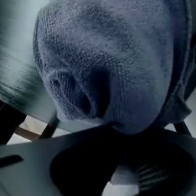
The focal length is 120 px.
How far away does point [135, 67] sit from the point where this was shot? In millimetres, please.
about 66 millimetres

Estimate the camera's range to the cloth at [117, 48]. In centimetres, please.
about 6.3 centimetres

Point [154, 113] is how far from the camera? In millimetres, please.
about 81 millimetres

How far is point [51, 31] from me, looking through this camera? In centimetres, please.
about 6.8 centimetres

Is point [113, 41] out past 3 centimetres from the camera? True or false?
true

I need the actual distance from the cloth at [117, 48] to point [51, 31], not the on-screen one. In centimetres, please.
about 4.6 centimetres

